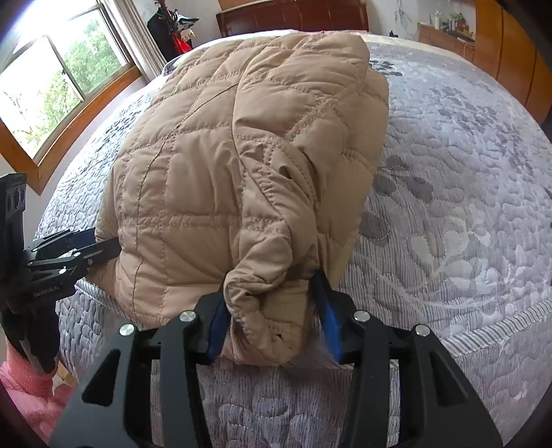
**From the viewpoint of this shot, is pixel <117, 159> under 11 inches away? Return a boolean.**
true

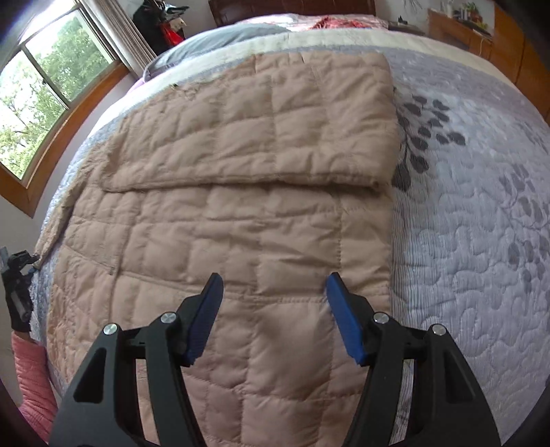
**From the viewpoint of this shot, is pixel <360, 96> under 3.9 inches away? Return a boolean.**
false

